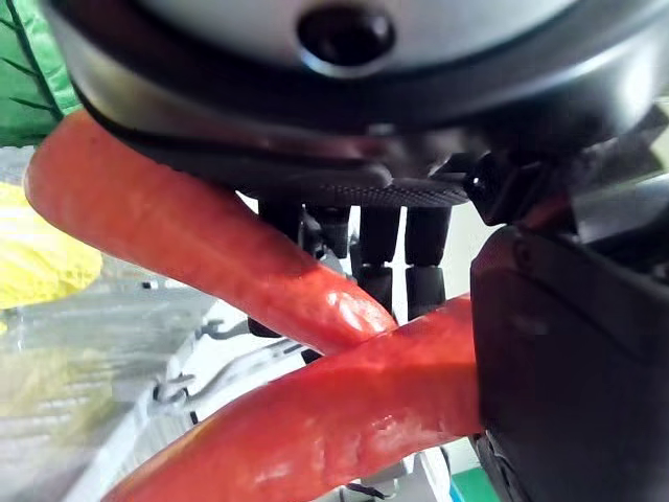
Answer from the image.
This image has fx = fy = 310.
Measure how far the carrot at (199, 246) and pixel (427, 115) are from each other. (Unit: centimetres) approximately 6.8 centimetres
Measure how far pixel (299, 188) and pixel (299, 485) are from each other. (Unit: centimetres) approximately 6.7 centimetres
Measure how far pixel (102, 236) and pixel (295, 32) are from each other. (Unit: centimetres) approximately 7.8 centimetres
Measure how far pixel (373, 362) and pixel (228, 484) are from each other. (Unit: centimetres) approximately 4.2 centimetres
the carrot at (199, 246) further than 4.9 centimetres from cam yes
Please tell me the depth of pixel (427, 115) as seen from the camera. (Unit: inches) approximately 1.8 inches
